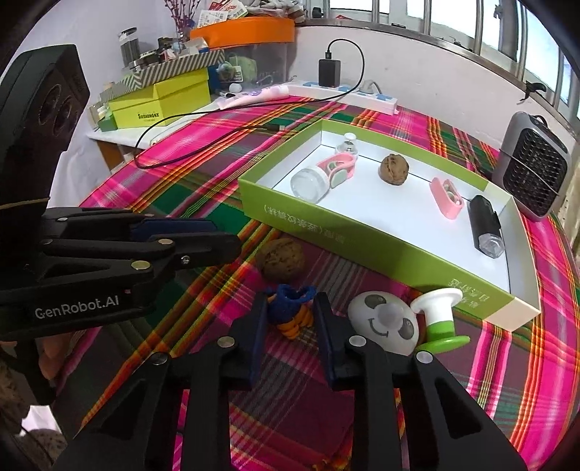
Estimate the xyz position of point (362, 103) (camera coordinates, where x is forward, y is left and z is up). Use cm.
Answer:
(35.9, -14.5, 27.3)

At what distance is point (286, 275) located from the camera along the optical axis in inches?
5.13

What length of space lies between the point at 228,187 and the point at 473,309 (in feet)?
0.746

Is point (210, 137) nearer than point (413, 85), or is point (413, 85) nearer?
point (210, 137)

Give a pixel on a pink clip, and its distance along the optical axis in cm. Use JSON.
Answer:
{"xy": [448, 198], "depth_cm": 16.1}

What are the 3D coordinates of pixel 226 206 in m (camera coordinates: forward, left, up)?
(0.185, 0.053, 0.031)

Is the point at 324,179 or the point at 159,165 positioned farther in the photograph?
the point at 159,165

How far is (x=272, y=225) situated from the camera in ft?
0.531

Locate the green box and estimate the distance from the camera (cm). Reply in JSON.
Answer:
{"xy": [363, 236], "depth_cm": 12.2}

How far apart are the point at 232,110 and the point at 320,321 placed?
402 mm

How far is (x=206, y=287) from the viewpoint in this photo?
0.449 ft

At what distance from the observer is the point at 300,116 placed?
1.045ft

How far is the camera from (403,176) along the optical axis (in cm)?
18.4

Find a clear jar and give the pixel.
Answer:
(308, 185)

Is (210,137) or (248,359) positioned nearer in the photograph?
(248,359)

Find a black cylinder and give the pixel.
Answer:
(486, 225)

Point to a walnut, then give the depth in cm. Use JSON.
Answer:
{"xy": [283, 259], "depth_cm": 12.9}

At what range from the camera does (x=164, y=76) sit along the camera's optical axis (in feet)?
0.926

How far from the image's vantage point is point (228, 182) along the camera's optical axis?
0.677 feet

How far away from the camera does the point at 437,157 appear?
18.0 cm

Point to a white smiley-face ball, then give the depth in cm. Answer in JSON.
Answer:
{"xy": [384, 322], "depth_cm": 9.7}

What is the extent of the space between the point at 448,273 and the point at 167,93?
495mm

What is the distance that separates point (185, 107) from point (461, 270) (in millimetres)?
519
